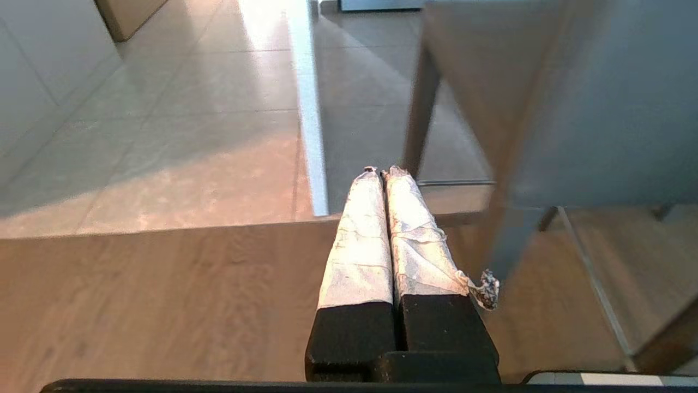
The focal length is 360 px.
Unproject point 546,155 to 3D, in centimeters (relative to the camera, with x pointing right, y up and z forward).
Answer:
(14.6, 3.3, 26.7)

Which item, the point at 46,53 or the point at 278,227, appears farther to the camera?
the point at 46,53

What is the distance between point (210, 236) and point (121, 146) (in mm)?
623

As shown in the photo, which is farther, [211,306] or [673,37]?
[211,306]

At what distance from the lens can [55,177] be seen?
1173mm

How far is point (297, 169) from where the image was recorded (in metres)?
1.190

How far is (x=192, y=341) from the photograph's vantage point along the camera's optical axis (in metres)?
0.781

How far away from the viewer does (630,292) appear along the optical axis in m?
0.858

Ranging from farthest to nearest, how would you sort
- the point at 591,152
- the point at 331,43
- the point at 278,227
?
the point at 331,43
the point at 278,227
the point at 591,152

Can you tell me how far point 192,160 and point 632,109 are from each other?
4.092 feet

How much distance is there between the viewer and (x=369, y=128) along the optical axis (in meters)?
1.366

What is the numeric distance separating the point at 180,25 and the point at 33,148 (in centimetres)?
129.5

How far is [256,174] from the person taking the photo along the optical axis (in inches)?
46.16

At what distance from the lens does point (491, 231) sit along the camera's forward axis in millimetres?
349

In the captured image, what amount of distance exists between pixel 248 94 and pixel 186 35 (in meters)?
0.899

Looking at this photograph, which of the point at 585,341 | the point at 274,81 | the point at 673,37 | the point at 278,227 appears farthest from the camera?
the point at 274,81

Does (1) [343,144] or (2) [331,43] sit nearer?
(1) [343,144]

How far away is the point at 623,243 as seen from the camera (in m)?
0.964

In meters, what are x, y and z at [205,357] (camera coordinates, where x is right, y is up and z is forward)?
(-0.317, -0.343, 0.757)

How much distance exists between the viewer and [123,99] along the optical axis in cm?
153.7

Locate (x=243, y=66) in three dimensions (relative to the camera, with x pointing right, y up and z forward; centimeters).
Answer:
(-54.5, 66.1, 176.2)

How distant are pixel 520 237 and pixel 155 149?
1301 millimetres

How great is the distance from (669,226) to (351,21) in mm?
1911
